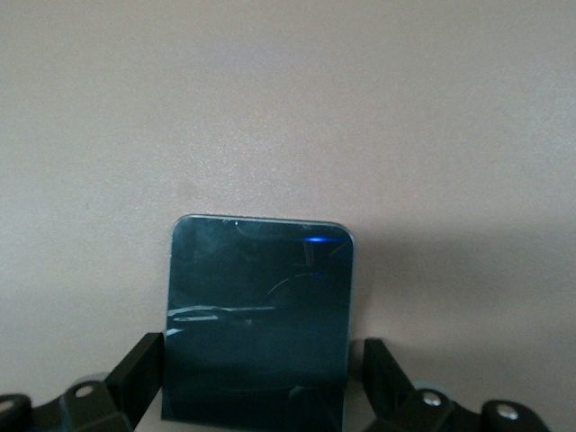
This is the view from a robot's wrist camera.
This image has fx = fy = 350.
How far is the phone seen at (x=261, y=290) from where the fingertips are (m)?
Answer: 0.040
